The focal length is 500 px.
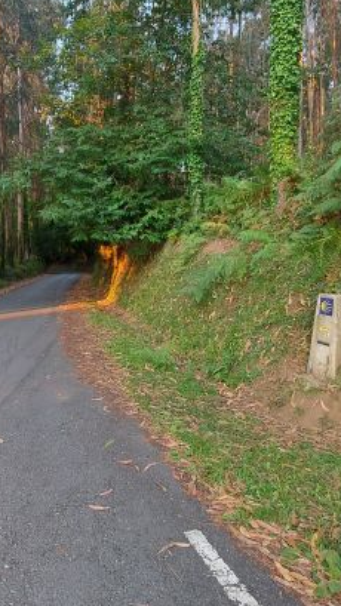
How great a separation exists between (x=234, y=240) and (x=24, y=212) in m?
31.0

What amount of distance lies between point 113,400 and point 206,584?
3.15 metres

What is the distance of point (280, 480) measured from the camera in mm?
3771

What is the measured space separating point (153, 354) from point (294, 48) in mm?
6244

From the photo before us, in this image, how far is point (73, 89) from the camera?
50.6 ft

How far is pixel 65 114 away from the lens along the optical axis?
618 inches

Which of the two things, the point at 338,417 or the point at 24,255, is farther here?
the point at 24,255

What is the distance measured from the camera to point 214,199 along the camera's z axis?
35.1ft

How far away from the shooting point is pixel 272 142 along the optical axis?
9289mm

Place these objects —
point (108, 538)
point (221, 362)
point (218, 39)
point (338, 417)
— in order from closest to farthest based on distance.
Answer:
point (108, 538), point (338, 417), point (221, 362), point (218, 39)

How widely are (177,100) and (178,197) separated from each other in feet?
10.4

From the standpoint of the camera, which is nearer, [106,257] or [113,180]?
[113,180]

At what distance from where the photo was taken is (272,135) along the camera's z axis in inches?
363

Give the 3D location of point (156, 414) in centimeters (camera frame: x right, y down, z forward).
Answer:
(-16, 112, 521)

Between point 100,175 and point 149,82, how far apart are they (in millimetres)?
4616

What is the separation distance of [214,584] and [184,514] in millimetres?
680

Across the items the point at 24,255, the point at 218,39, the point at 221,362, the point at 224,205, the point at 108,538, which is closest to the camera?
the point at 108,538

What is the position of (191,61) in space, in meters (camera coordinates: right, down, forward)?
(0.57, -6.41, 12.77)

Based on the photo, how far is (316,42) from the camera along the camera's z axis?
28.2m

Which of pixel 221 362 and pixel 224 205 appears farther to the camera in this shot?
pixel 224 205

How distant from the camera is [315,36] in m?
28.0

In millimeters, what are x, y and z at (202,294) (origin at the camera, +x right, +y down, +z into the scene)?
(453, -151, 7369)

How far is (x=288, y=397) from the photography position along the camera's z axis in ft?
17.3
